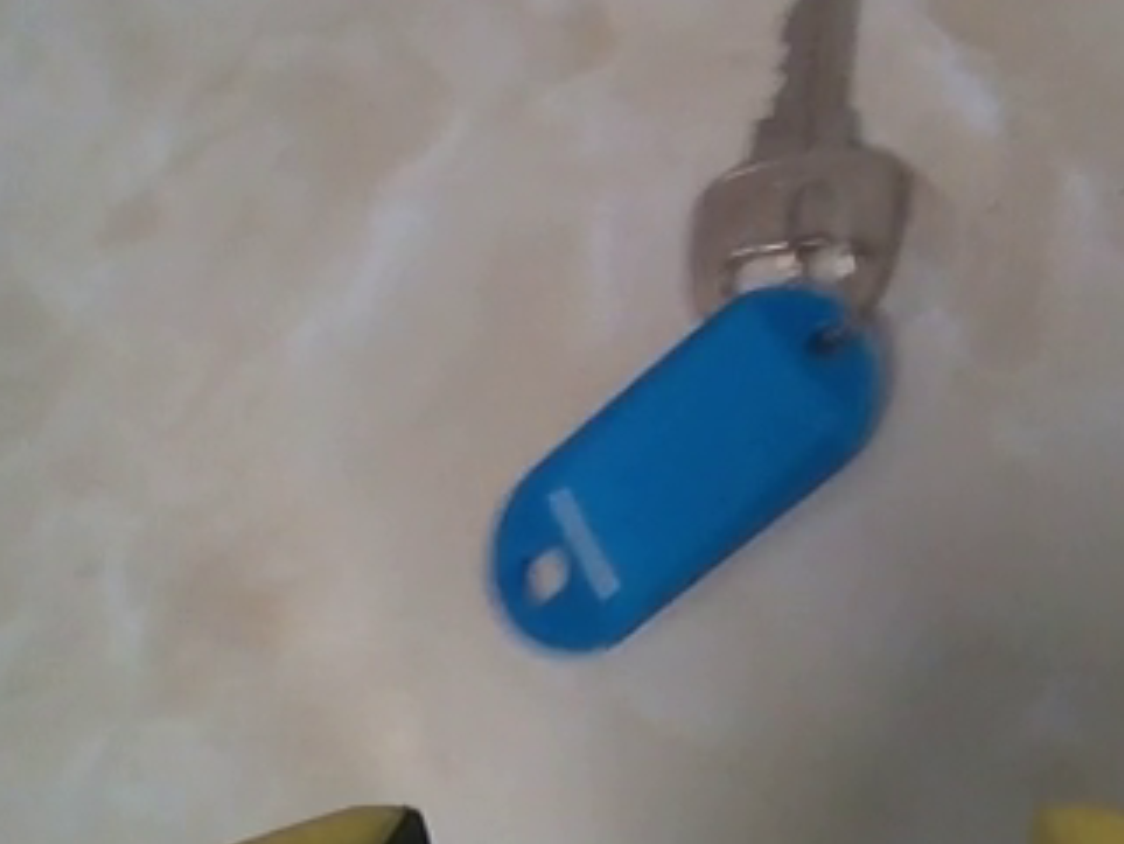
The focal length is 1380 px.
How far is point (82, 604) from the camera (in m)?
0.181
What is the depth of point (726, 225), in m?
0.155
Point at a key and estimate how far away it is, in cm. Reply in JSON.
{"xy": [744, 418], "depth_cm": 13.8}
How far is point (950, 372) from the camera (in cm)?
13.7
